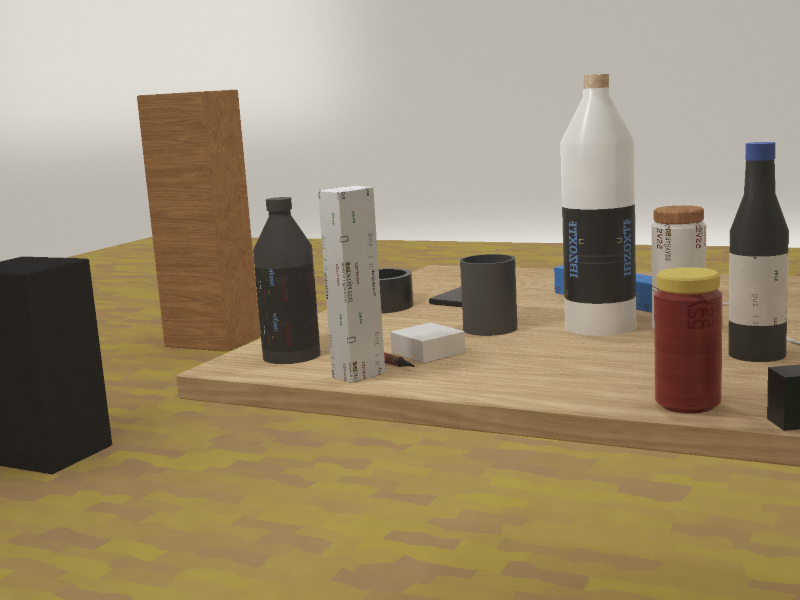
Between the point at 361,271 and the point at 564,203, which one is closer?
the point at 361,271

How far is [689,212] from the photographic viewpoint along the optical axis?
117.0 cm

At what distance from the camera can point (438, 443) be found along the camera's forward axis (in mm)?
2849

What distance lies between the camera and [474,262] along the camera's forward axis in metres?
1.305

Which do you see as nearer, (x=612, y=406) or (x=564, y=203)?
(x=612, y=406)

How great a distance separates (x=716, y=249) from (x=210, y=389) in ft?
15.836

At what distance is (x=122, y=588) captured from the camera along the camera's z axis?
2.117 metres

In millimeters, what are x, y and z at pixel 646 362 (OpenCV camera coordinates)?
(270, 69, 1107)

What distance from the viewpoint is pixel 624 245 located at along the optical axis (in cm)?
121.2

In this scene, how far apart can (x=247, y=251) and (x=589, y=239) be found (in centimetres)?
300.5

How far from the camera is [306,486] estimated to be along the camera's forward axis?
2.599 m

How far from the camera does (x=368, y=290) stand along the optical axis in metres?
1.094

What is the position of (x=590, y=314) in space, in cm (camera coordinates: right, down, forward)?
(23.2, 1.8, 122.7)

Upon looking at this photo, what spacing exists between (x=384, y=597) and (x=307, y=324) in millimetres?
1004

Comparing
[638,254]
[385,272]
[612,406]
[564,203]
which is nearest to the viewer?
[612,406]

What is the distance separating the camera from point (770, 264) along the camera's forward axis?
1.059 metres

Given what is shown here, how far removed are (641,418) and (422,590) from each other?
3.980ft

